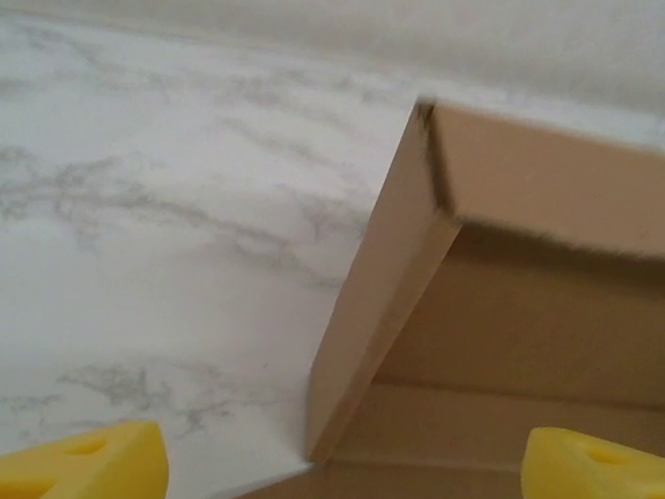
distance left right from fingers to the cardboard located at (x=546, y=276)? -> right: 76mm
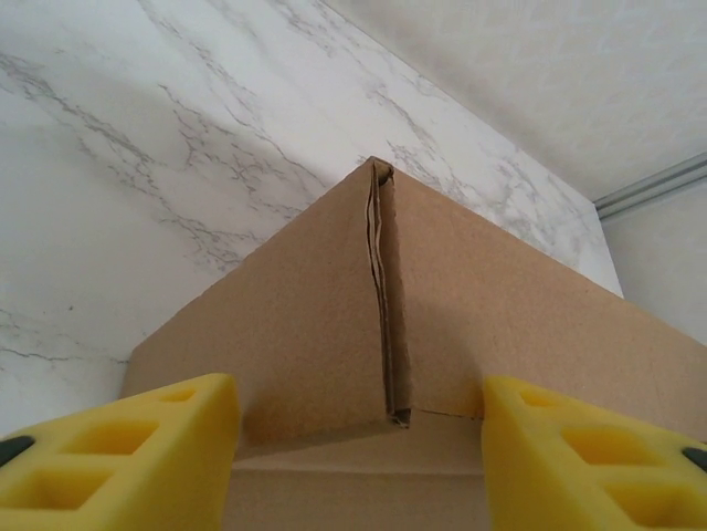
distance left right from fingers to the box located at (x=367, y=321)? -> right: 2mm
